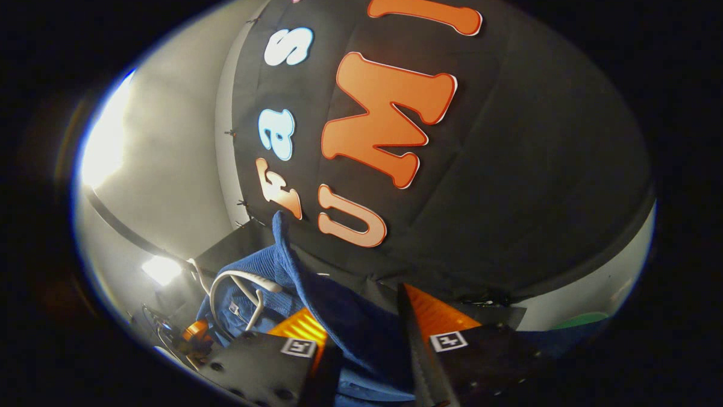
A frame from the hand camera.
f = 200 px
From where the camera stands, is the surface at (x=311, y=175) or the surface at (x=483, y=123) closer?
Closer: the surface at (x=483, y=123)
So how far is the surface at (x=491, y=224) from the surface at (x=272, y=84)?
About 948 millimeters, straight-line.
At what distance from the camera does the surface at (x=338, y=167) appear?
Estimated at 622 millimeters.
Next: the surface at (x=262, y=173) or the surface at (x=491, y=224), which is closer to the camera?
The surface at (x=491, y=224).
Distance, the surface at (x=311, y=175) to the surface at (x=483, y=123)?
About 596 millimeters.
how far the surface at (x=338, y=167) from the surface at (x=325, y=182)
My estimate is 97 millimeters.
From where this photo was taken, how far away is the surface at (x=325, y=182)?
The depth is 687 millimeters.
